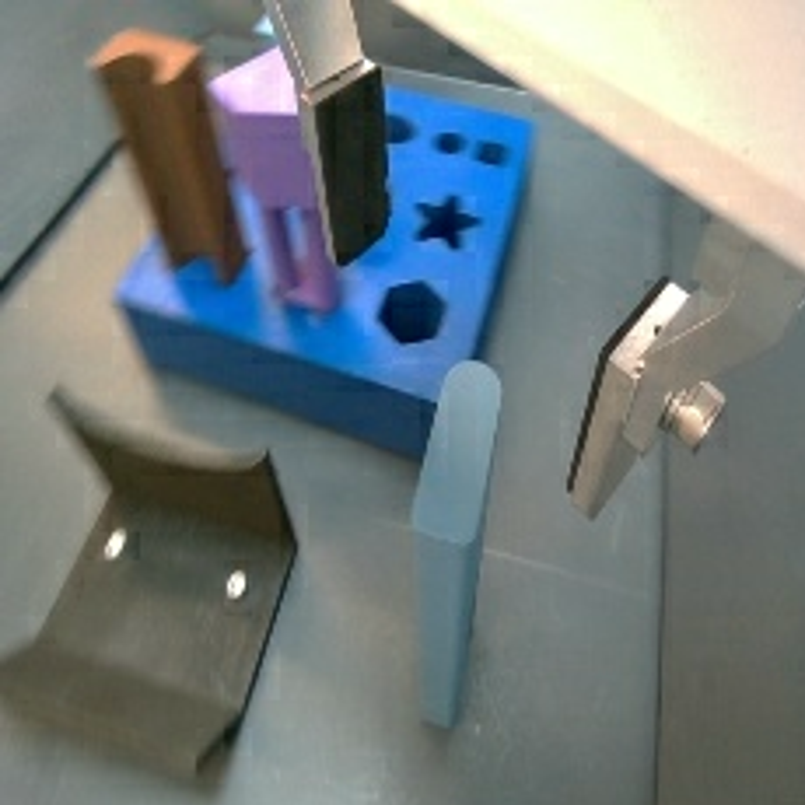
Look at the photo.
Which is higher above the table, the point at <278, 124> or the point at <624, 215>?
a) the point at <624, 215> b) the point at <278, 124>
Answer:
b
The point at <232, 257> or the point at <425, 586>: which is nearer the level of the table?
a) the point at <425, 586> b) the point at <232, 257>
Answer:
b
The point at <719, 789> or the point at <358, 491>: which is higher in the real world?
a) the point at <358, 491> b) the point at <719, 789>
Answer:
b
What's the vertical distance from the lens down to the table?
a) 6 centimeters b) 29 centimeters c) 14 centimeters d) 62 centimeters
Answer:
b
